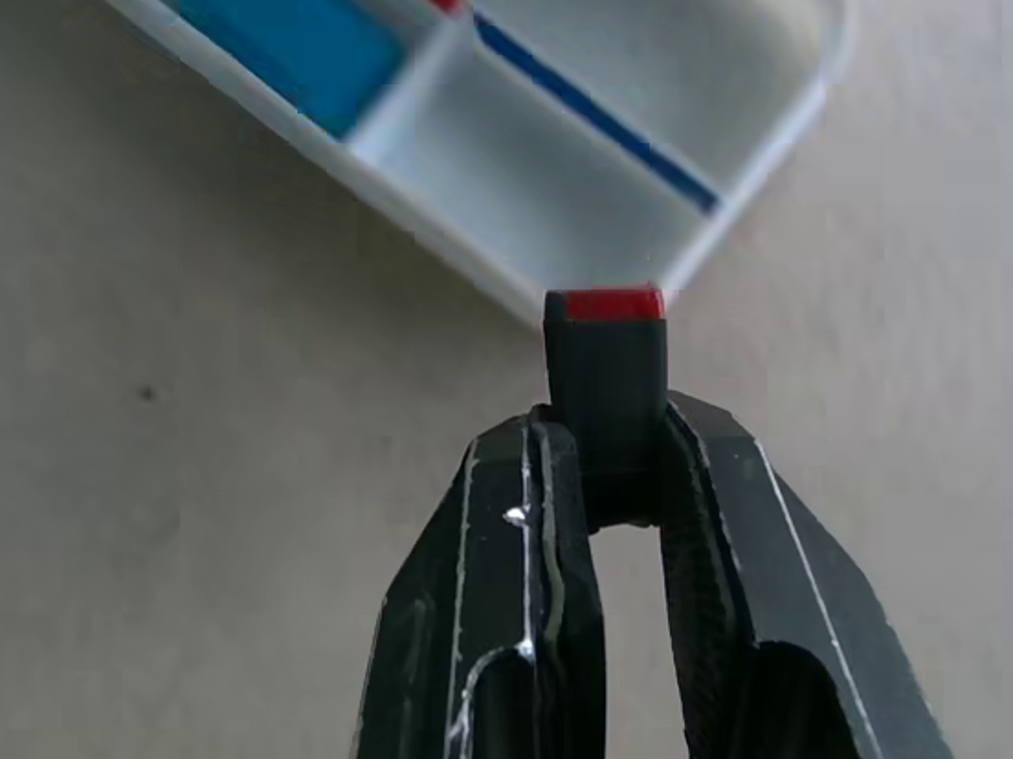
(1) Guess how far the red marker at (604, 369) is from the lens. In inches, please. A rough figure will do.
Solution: Close to 3 in.
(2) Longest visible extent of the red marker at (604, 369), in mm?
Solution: Roughly 29 mm at its longest.
